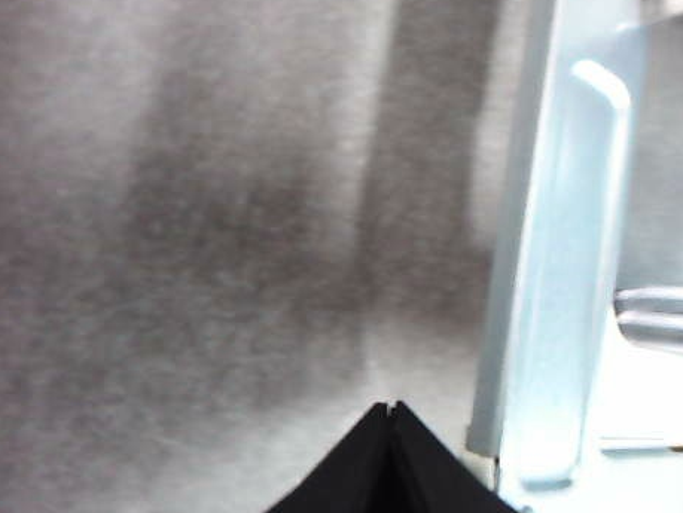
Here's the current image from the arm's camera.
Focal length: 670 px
camera to the spot at pixel <365, 486> longer than camera to the spot at pixel <457, 442>? (Y/N)
N.

Measured from the camera, is the spot at pixel <219, 240> farther than the spot at pixel <624, 140>? (Y/N)
N.

Need to know if the spot at pixel <598, 293> is further from the camera than the spot at pixel <244, 198>. (Y/N)
Y.

Depth of the spot at pixel <630, 142> from the viewer?
The camera sees the spot at pixel <630, 142> at a depth of 17.7 centimeters.

